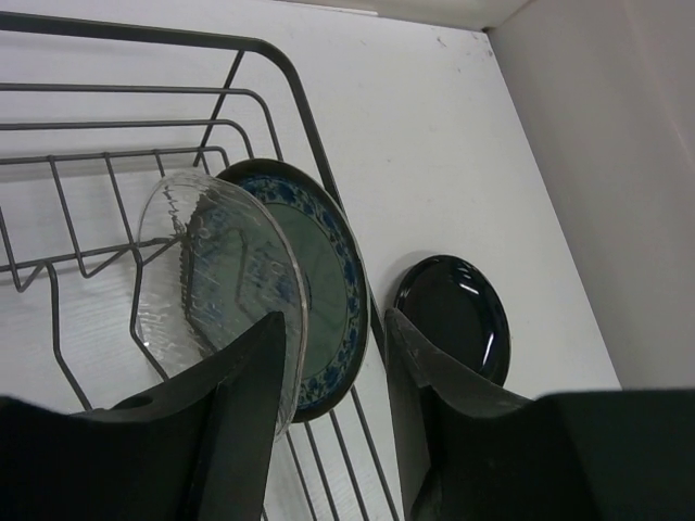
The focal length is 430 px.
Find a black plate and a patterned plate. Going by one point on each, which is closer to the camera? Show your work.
Black plate: at (445, 295), depth ~ 41.4 cm
Patterned plate: at (312, 221), depth ~ 23.1 cm
Comparison: 23.1 < 41.4
Closer to the camera: patterned plate
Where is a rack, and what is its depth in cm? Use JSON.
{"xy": [25, 271], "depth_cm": 25.1}
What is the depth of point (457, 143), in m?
0.500
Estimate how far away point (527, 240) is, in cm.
52.7
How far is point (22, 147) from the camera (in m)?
0.267
